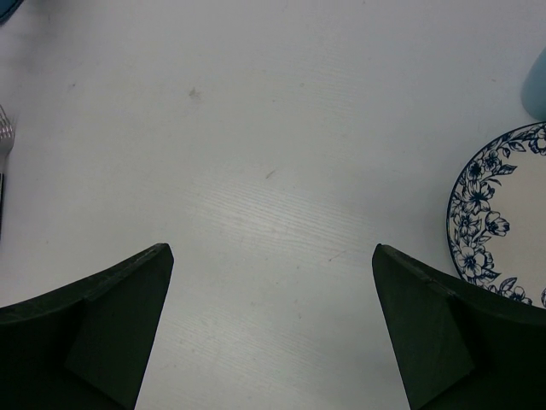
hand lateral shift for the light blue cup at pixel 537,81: Right: 254 mm
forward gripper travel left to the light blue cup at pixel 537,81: 216 mm
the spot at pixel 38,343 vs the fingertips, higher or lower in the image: Lower
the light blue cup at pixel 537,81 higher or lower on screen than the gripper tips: Higher
